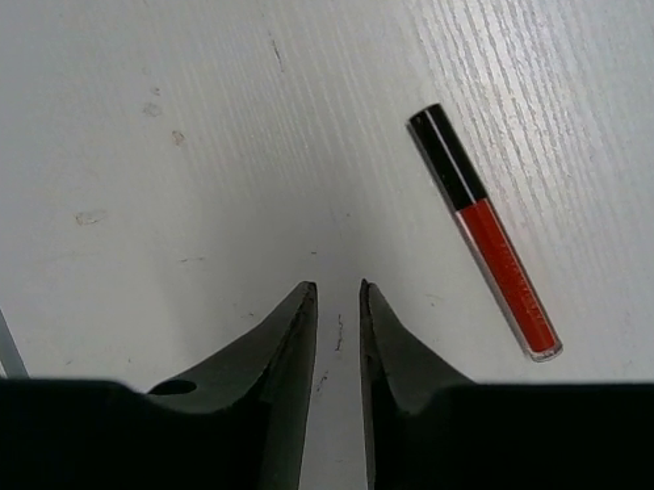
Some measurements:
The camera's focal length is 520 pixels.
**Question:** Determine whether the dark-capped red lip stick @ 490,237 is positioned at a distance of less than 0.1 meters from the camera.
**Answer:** No

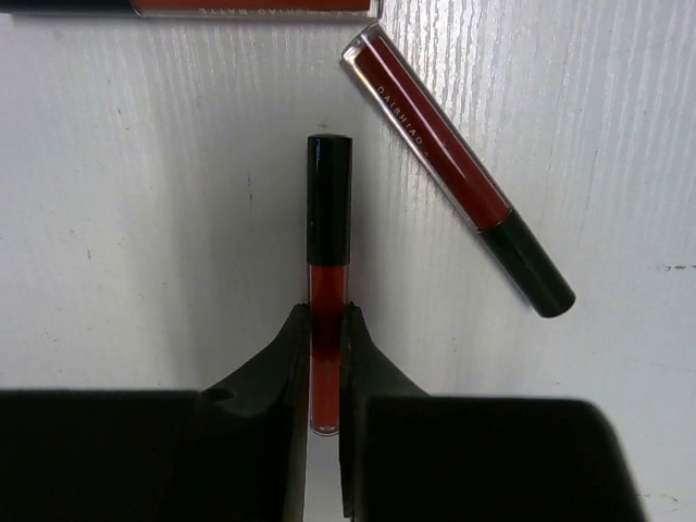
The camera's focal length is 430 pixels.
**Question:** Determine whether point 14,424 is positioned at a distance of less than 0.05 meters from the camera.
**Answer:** Yes

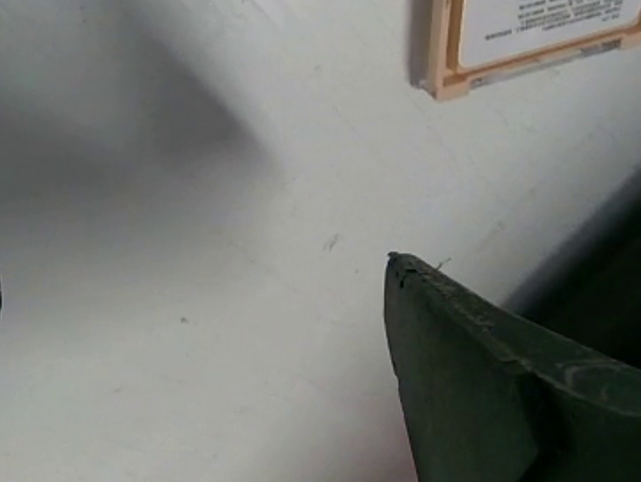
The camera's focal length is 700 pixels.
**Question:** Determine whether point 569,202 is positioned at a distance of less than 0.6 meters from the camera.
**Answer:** Yes

